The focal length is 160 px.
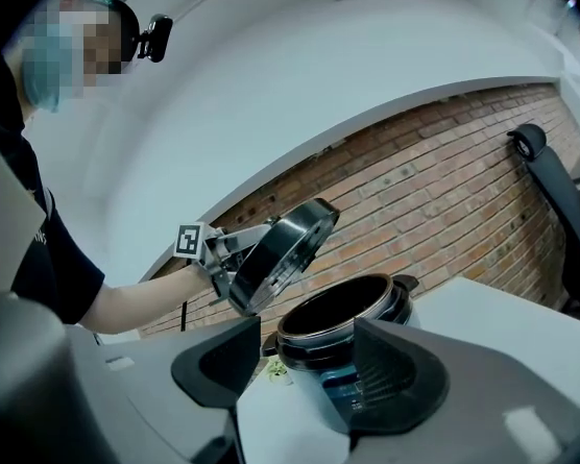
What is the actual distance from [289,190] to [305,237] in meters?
0.539

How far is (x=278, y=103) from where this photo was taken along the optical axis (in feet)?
1.875

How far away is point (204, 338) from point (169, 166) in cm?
118.2

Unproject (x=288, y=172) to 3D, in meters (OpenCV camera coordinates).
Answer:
(-0.009, -0.263, 0.678)

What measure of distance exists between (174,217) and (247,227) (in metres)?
0.438

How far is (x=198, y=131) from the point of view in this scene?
76.3 centimetres

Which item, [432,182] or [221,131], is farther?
[221,131]

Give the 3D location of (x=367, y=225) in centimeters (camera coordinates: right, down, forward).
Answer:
(28.6, -2.6, 54.0)

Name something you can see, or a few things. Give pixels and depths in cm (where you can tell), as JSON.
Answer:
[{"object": "lid", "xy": [275, 255], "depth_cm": 16.0}, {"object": "open pot", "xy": [342, 314]}]

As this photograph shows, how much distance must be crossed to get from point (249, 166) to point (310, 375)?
642 millimetres

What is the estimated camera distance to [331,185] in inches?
23.80

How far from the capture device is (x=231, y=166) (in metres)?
0.630

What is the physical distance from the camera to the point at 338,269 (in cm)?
56.8

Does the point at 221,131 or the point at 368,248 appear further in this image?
the point at 221,131

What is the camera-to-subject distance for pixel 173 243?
2.525 feet

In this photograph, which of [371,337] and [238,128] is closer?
[371,337]

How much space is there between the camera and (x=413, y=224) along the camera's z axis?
18.66 inches

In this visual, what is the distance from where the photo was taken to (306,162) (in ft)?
2.133
